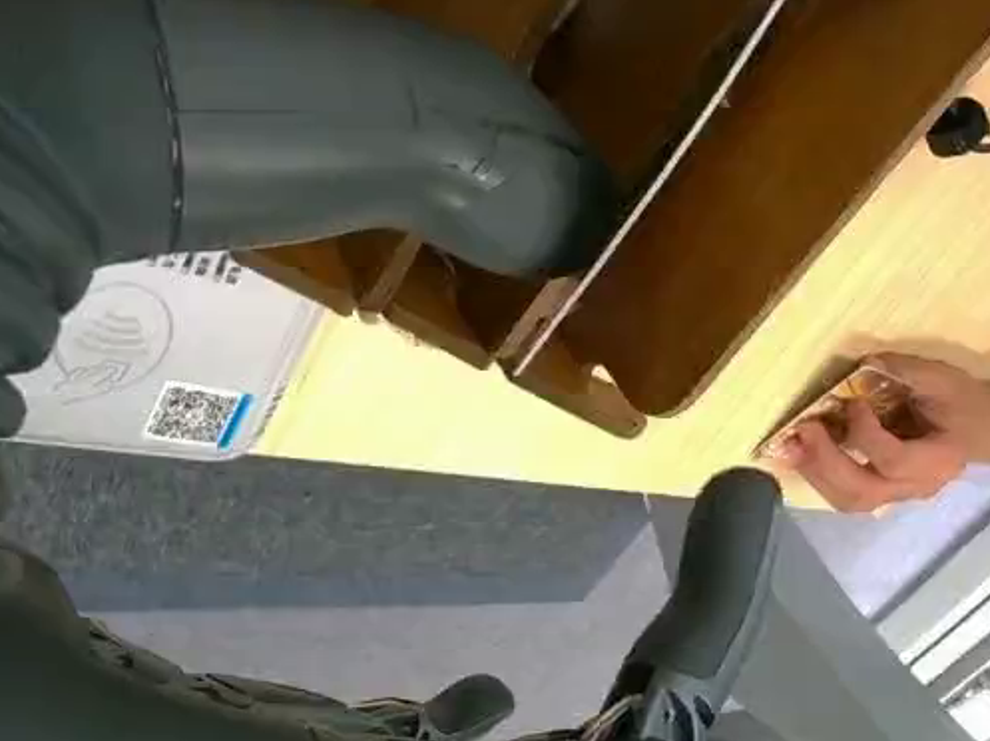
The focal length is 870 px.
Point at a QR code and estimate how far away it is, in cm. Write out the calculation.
Pixel: (198, 413)
Edge pixels: (154, 408), (238, 422)
Size in the image = √((238 - 154)² + (422 - 408)²) = 85 px
Actual size ≈ 2.4 cm
Distance = focal length · actual size / size in the image = 870 · 2.4 / 85 = 24.6 cm
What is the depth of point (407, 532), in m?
1.74
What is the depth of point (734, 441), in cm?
47.4
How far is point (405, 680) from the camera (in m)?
2.19
